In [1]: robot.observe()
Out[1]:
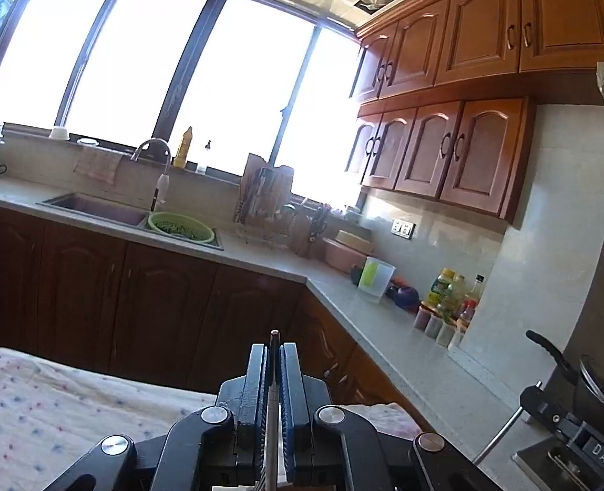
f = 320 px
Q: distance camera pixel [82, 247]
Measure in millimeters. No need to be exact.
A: Approximately 993 mm
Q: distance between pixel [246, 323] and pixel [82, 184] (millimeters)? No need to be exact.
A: Approximately 1109 mm
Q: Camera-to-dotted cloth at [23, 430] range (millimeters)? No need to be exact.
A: Approximately 229 mm
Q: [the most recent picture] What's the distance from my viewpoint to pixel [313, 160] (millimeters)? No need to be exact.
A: Approximately 1976 mm
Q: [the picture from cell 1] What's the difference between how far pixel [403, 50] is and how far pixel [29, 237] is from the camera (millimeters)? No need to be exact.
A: Approximately 412 mm
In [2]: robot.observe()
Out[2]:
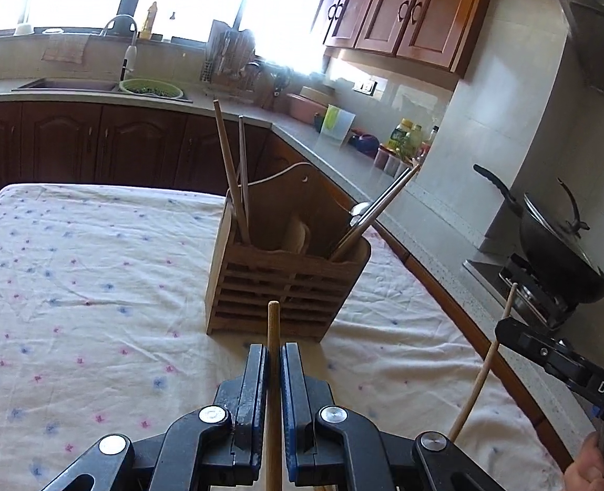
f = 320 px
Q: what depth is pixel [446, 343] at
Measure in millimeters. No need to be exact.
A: Approximately 474 mm
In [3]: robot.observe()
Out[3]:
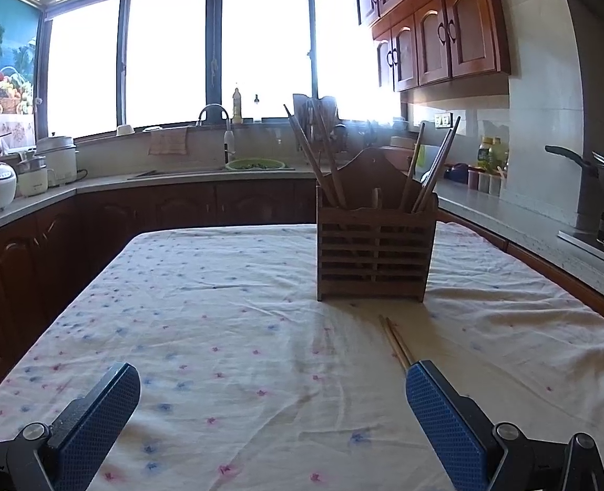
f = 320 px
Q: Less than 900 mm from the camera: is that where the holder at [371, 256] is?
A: Yes
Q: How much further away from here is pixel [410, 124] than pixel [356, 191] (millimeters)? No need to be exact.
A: Approximately 1671 mm
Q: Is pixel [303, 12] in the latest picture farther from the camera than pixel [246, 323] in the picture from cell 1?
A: Yes
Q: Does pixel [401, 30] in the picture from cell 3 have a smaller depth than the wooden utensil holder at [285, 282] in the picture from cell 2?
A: No
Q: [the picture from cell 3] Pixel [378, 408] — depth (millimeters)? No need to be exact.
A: Approximately 223 mm
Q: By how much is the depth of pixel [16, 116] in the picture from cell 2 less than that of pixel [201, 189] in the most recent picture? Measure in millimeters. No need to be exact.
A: 575 mm
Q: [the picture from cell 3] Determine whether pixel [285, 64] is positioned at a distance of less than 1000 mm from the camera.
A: No
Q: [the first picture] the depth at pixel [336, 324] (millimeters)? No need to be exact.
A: Approximately 1008 mm
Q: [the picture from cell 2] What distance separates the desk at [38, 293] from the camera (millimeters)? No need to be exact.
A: Approximately 265 mm
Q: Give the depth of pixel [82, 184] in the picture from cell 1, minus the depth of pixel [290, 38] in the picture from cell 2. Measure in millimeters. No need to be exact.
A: -394 mm
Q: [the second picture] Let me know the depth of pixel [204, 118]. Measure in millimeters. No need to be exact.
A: Approximately 1207 mm
